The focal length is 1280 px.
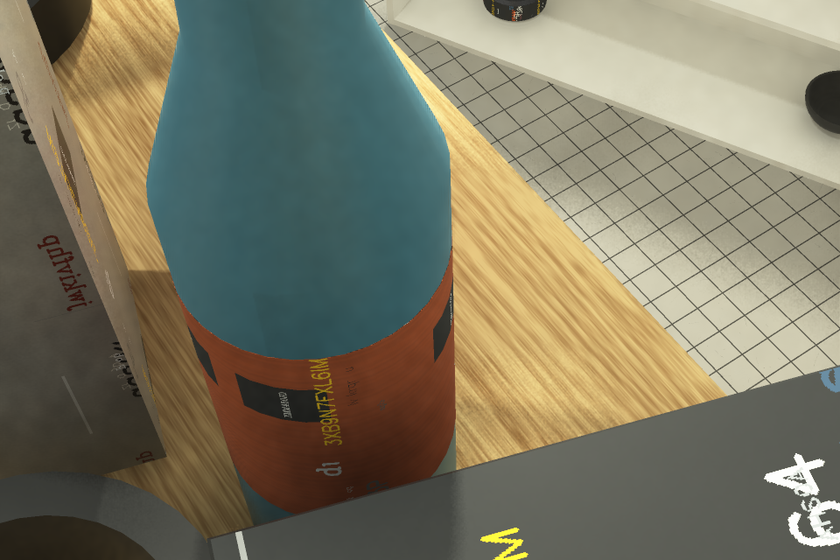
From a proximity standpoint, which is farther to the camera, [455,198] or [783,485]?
[455,198]

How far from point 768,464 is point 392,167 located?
0.330ft

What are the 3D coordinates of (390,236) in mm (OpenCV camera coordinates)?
(-5, -8, 236)

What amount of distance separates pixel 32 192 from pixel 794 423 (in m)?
0.167

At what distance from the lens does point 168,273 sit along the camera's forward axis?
41.0 centimetres

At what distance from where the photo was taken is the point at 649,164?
155.8 centimetres

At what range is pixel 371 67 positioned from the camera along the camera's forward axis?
221 mm

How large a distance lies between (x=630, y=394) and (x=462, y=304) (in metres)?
0.059

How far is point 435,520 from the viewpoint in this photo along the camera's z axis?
0.257 metres

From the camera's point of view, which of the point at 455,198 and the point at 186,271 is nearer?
the point at 186,271

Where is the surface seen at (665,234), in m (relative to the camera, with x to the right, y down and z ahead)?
(0.287, -0.054, 1.497)

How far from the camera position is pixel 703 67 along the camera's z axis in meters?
1.635

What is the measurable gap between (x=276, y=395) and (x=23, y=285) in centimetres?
7.0

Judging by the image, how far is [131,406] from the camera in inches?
13.57

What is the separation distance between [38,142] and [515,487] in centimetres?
12.1

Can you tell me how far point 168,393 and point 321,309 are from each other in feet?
0.516

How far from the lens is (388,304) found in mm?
248

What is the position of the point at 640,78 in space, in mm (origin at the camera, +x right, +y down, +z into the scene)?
(280, -256, 1628)

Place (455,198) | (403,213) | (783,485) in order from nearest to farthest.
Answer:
(403,213)
(783,485)
(455,198)

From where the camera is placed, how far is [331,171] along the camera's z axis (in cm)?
22.2

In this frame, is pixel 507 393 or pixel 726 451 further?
pixel 507 393

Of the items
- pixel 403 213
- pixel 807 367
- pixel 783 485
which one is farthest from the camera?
pixel 807 367

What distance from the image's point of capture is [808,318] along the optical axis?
1.423 meters
